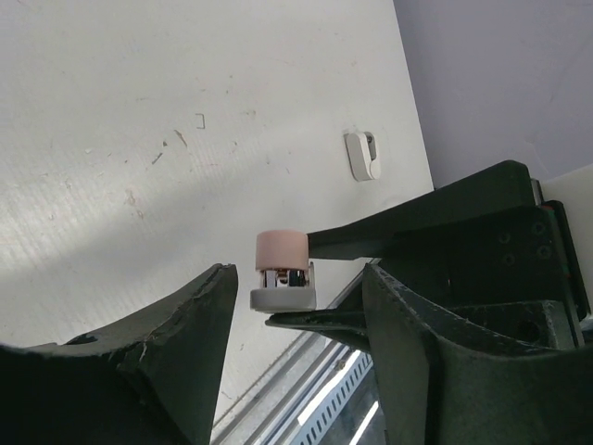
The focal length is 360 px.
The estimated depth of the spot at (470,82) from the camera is 62 centimeters.
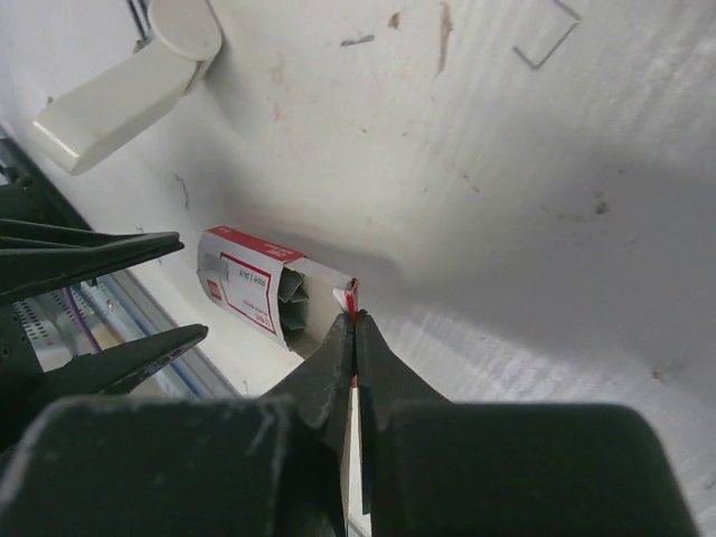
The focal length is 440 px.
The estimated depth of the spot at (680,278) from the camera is 9 centimeters.
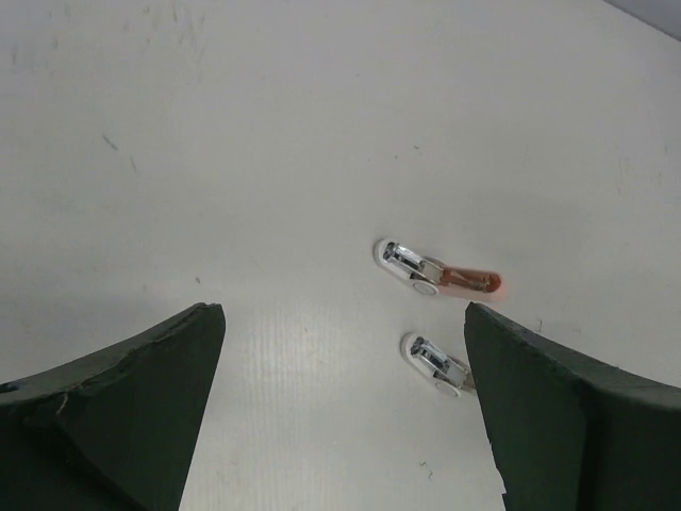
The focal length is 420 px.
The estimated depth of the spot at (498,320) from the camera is 12 centimeters.
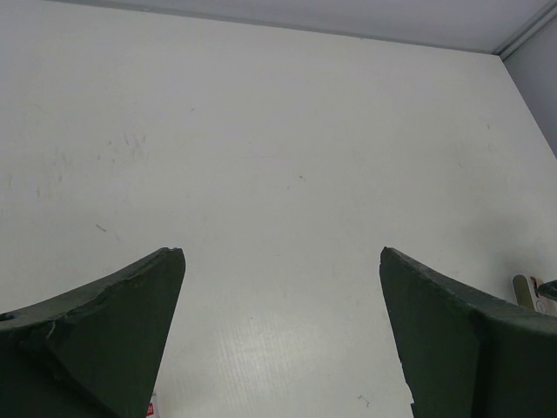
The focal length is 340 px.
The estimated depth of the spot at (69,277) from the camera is 34 centimeters.
